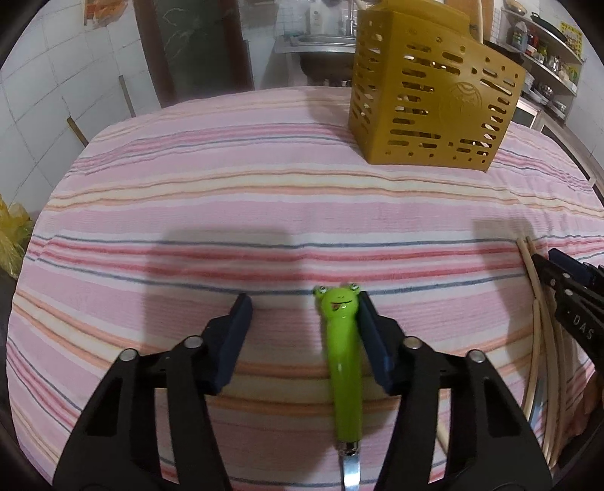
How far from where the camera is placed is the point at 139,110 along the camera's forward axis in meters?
1.148

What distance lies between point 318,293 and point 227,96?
0.311m

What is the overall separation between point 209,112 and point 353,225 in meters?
0.239

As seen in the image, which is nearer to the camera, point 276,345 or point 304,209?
point 276,345

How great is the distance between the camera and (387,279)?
127 mm

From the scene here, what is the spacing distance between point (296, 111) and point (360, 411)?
276mm

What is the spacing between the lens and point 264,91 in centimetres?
28.2

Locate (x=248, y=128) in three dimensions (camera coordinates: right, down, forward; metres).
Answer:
(-0.056, -0.116, 0.218)

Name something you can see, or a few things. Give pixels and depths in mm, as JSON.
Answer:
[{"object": "striped tablecloth", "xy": [227, 196], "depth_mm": 163}, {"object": "frog-handled fork", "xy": [344, 359], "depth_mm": 95}]

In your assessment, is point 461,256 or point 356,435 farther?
point 461,256

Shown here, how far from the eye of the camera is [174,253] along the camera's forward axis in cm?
13.7

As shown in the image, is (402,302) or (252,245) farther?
(252,245)

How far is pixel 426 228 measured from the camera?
0.145 meters

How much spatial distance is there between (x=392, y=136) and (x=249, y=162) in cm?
12.0

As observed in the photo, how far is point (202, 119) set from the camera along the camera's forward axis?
23.8 centimetres

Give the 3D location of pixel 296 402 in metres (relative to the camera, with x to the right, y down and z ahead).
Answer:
(-0.003, 0.076, 0.092)

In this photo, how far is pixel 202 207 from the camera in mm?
158

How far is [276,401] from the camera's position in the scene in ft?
0.300
